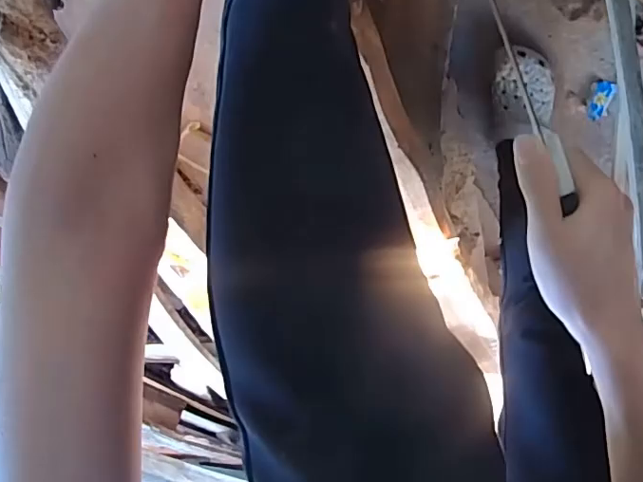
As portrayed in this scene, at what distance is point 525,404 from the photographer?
2.103 feet

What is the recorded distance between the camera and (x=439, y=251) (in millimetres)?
913

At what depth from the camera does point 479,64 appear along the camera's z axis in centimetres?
99.1

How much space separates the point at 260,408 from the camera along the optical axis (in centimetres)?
23.4

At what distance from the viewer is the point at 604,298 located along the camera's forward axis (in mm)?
326

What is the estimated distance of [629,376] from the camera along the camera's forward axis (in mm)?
321

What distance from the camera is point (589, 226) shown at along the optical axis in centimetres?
32.9

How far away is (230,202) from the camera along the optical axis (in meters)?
0.299

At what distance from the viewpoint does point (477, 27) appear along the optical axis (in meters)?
0.957

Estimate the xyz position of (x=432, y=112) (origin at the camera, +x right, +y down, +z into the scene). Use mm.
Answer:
(163, -192, 843)
